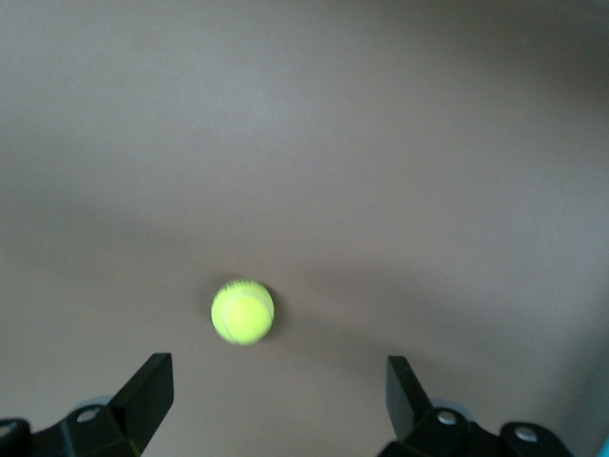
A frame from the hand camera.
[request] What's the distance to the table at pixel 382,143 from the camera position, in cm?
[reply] 40.9 cm
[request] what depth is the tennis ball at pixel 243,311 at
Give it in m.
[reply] 0.390 m
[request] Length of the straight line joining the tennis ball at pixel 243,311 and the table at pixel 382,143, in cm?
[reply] 23.8 cm
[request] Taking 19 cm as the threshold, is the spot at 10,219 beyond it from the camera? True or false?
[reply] true
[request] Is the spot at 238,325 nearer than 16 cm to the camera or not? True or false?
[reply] false
